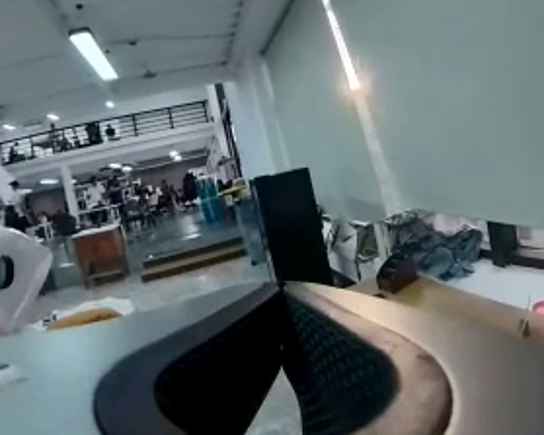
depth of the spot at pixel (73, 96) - 367 cm
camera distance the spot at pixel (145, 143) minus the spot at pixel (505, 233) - 360 cm
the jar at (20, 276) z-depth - 19 cm
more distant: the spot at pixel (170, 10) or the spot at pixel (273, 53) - the spot at pixel (273, 53)
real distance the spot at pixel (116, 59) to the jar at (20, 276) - 391 cm
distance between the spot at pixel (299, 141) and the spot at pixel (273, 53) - 110 cm
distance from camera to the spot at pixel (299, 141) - 310 cm
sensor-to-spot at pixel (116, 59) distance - 307 cm
